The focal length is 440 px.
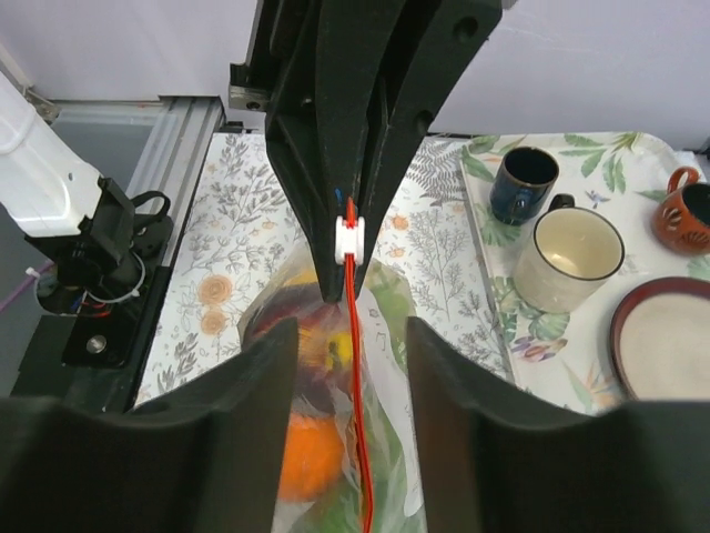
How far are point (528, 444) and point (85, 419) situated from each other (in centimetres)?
4.4

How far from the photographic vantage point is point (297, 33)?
141 mm

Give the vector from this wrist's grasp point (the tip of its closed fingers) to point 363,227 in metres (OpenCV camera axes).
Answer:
(0.004, -0.036, 0.016)

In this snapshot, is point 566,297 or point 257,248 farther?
point 257,248

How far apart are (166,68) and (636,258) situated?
68.1cm

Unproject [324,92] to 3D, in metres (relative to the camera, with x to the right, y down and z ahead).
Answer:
(-0.010, -0.056, 0.136)

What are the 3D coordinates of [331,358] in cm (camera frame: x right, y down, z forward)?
(-1.2, 4.3, 21.4)

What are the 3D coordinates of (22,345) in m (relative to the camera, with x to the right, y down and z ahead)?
(-0.364, 0.081, 0.471)

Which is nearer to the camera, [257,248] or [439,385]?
[439,385]

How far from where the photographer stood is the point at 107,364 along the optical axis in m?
0.454

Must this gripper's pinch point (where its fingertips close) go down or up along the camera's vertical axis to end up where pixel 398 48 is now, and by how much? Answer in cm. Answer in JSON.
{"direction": "up", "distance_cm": 9.0}

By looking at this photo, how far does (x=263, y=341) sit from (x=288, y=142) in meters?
0.093

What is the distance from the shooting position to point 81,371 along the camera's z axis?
1.498 feet

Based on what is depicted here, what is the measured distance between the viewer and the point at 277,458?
0.377 ft

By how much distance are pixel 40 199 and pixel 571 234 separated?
501mm

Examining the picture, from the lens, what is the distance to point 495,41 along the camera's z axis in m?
0.557

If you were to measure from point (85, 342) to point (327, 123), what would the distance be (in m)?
0.446

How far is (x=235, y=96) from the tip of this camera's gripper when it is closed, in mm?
109

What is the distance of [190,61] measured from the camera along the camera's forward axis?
0.613m

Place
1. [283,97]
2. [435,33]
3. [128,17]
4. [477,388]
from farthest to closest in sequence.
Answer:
[128,17]
[283,97]
[435,33]
[477,388]

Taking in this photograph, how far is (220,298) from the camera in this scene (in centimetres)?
50.1

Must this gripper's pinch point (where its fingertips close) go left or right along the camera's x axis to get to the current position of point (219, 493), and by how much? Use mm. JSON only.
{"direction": "left", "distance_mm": 20}

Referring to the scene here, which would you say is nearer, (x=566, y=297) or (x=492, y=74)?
(x=566, y=297)

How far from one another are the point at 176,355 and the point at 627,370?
473mm

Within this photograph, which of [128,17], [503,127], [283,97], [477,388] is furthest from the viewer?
[503,127]

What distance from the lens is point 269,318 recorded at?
0.237m

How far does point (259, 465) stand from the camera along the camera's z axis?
93 mm
